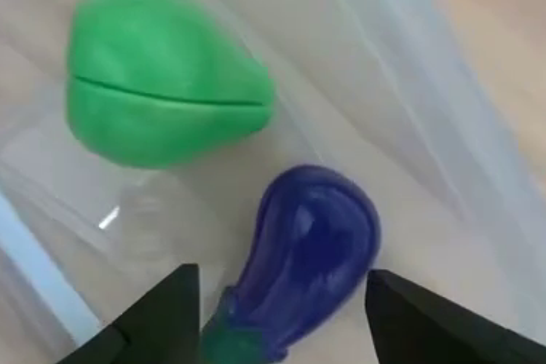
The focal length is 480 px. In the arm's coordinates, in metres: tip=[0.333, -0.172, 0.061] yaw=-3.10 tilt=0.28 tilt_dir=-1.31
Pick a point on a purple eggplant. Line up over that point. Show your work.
Purple eggplant: pixel (305, 270)
Where the gripper would land: (280, 268)
Gap right in the picture ≈ 0.007 m
Gap up in the picture ≈ 0.000 m
Picture right, in the arm's axes = (cos(yaw), sin(yaw)) = (cos(-3.10), sin(-3.10)) = (-0.999, -0.042)
Picture up, in the arm's axes = (-sin(yaw), cos(yaw)) = (0.042, -0.999)
Move = gap right × picture right + gap up × picture up = 0.007 × (-0.999, -0.042) + 0.000 × (0.042, -0.999) = (-0.007, 0.000) m
Goal = tip + move = (0.333, -0.172) + (-0.007, 0.000) = (0.326, -0.172) m
Distance to move = √((-0.007)² + 0.000²) = 0.007 m
Lined up already (within 0.02 m)? 0.007 < 0.02, so yes
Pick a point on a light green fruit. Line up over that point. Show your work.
Light green fruit: pixel (166, 73)
Where the gripper would land: (280, 268)
Gap right in the picture ≈ -0.030 m
Gap up in the picture ≈ 0.052 m
Picture right, in the arm's axes = (cos(yaw), sin(yaw)) = (cos(-3.10), sin(-3.10)) = (-0.999, -0.042)
Picture up, in the arm's axes = (-sin(yaw), cos(yaw)) = (0.042, -0.999)
Move = gap right × picture right + gap up × picture up = -0.030 × (-0.999, -0.042) + 0.052 × (0.042, -0.999) = (0.032, -0.051) m
Goal = tip + move = (0.333, -0.172) + (0.032, -0.051) = (0.365, -0.223) m
Distance to move = √(0.032² + (-0.051)²) = 0.060 m
Lined up already (within 0.02 m)? 0.060 ≥ 0.02, so no
